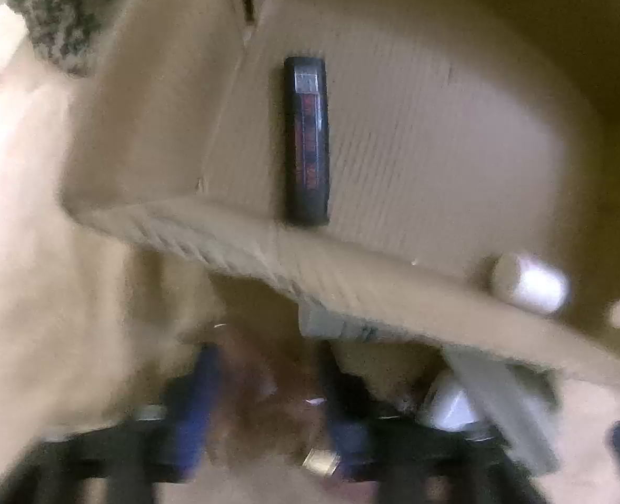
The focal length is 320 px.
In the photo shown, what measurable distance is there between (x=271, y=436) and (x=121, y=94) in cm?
13.3

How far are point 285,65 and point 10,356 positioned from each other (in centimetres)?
19.3

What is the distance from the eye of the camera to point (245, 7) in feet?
0.37

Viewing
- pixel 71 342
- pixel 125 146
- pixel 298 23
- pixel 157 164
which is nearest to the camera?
pixel 125 146

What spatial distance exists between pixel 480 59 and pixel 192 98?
0.16 meters

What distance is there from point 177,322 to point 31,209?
9.6 cm

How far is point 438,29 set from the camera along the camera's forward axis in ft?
0.46

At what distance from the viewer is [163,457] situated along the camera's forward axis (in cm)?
6.1

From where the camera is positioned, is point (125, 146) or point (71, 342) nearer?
point (125, 146)

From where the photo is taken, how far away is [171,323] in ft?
0.40

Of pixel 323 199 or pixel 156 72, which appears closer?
pixel 156 72

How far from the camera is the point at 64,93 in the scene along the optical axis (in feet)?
0.43

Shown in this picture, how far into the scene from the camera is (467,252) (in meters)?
0.16

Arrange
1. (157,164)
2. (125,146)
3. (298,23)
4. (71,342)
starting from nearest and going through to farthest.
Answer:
(125,146), (157,164), (71,342), (298,23)

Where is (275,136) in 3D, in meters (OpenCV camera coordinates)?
(-0.015, -0.052, 0.139)

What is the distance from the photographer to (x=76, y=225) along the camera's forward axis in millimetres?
118

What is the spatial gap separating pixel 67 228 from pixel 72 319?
4.2 cm

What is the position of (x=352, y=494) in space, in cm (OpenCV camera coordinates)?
(2.5, 11.4, 12.2)

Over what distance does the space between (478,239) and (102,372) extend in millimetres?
192

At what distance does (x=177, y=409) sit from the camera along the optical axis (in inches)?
2.94

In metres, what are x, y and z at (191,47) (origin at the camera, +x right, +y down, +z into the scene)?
(-0.034, -0.064, 0.081)

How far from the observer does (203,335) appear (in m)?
0.12
